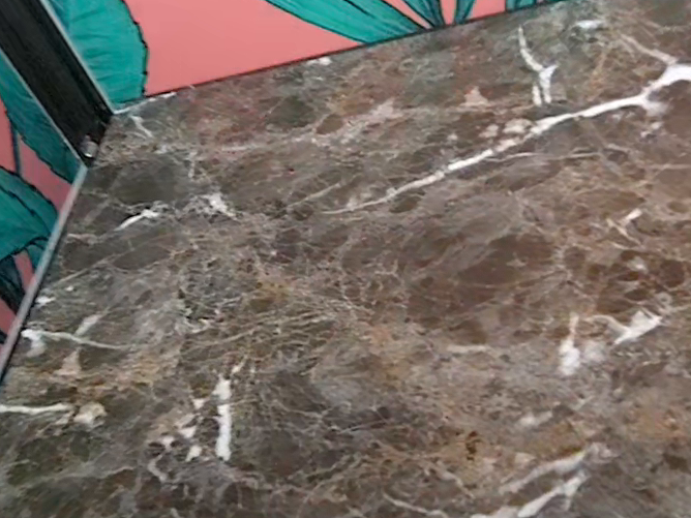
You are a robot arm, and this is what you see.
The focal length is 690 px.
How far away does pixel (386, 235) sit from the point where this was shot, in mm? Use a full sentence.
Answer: Pixel (386, 235) lies at roughly 348 mm from the camera.
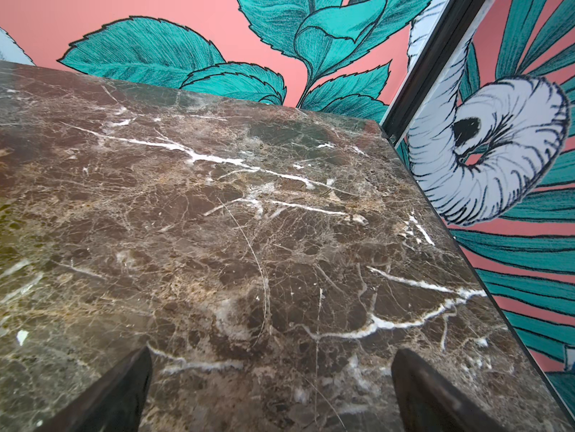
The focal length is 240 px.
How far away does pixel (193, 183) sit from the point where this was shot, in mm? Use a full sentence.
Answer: Pixel (193, 183) lies at roughly 234 mm from the camera.
